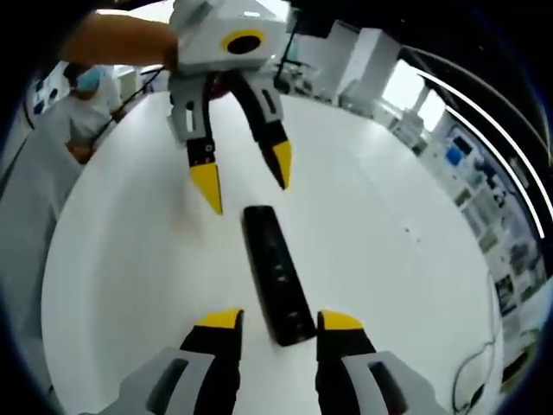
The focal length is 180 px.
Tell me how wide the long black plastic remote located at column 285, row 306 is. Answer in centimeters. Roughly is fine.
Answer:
The long black plastic remote located at column 285, row 306: about 4 cm.
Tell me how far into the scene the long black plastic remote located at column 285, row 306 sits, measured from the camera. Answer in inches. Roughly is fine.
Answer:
Roughly 6 in from the viewpoint.
